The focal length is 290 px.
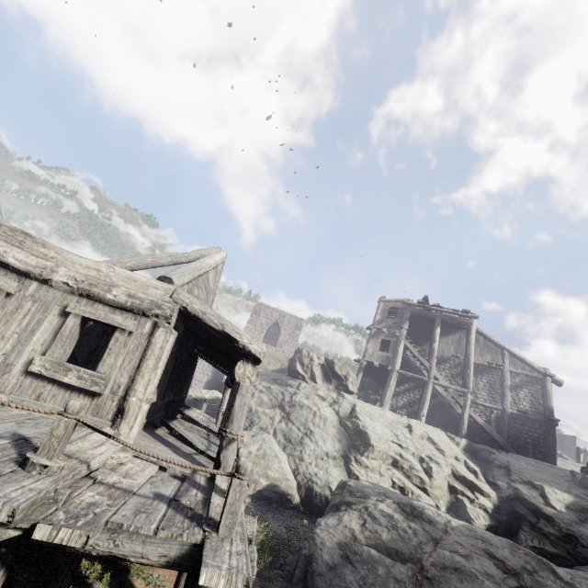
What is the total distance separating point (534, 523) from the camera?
39.4 ft

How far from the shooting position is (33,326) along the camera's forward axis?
18.7 feet

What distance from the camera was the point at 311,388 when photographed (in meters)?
17.3

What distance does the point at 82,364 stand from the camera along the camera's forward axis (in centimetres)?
781

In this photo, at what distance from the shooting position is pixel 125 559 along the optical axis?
309cm

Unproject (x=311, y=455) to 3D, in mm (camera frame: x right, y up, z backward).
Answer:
(847, -7627, -13906)

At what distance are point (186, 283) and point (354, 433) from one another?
449 inches

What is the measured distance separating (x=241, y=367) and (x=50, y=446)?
349 cm

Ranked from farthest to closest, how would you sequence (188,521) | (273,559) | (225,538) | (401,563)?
1. (273,559)
2. (401,563)
3. (188,521)
4. (225,538)

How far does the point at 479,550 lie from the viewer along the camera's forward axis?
233 inches

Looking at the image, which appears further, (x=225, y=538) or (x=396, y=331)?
(x=396, y=331)

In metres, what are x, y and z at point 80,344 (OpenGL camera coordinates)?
(-5.74, -1.37, -7.89)

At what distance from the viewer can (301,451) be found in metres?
14.1

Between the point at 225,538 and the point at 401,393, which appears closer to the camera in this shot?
the point at 225,538

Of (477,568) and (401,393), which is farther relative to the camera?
(401,393)

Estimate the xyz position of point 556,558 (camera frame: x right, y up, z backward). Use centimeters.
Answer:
(979, -986, -1098)

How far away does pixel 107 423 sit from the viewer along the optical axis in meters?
5.39

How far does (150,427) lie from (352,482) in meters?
6.06

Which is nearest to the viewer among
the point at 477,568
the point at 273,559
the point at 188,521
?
the point at 188,521

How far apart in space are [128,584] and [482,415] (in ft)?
71.8

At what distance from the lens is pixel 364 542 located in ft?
22.7

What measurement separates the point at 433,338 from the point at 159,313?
20.3 metres

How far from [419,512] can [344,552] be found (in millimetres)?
2073
